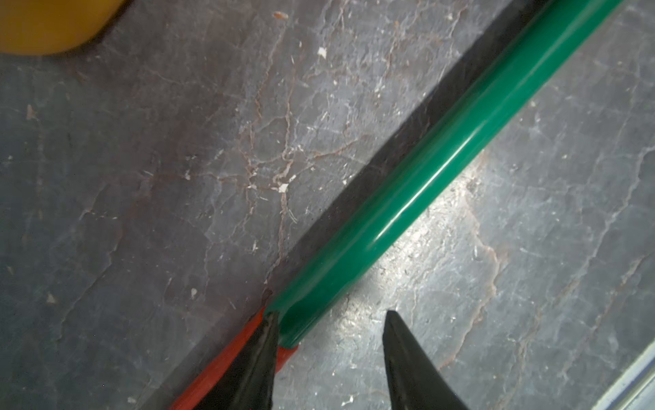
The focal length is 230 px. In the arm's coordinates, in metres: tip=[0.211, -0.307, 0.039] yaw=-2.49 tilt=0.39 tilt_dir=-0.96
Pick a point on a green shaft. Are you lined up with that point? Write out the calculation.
Green shaft: pixel (549, 40)
Where the gripper would land: (329, 295)
Offset right in the image ≈ 0.085 m
Offset up in the image ≈ 0.108 m
Image right, in the arm's axes = (cos(yaw), sin(yaw)) = (cos(-2.49), sin(-2.49)) = (-0.795, -0.606)
Image up, in the arm's axes = (-sin(yaw), cos(yaw)) = (0.606, -0.795)
Move = offset right * image right + offset up * image up = 0.085 * (-0.795, -0.606) + 0.108 * (0.606, -0.795) = (-0.002, -0.137) m
Goal = tip + move = (0.211, -0.307) + (-0.002, -0.137) = (0.209, -0.444) m
Length of the move = sqrt((-0.002)^2 + (-0.137)^2) = 0.137 m
Lined up (within 0.02 m)? 0.137 >= 0.02, so no
